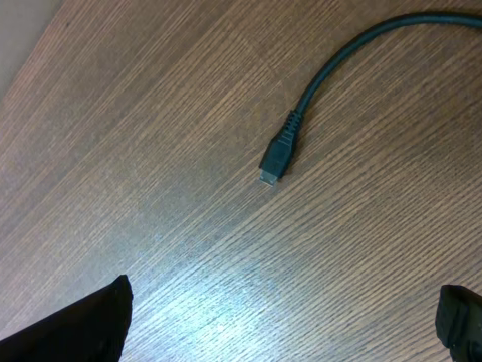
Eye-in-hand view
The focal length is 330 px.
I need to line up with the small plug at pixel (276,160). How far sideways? 0.8 centimeters to the left
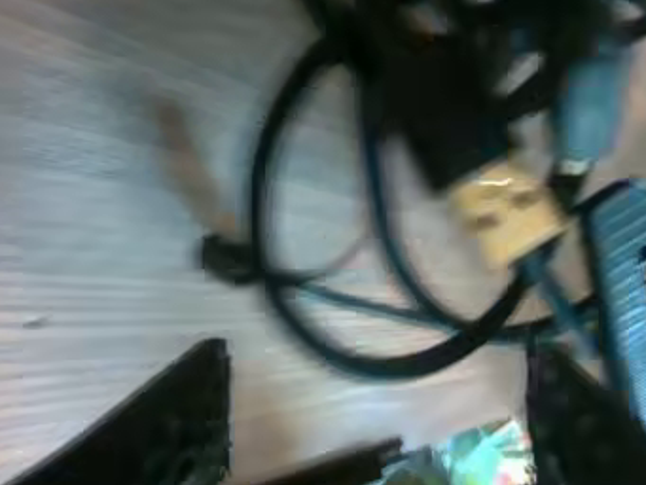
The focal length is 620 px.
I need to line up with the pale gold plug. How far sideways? 1.8 centimeters to the right
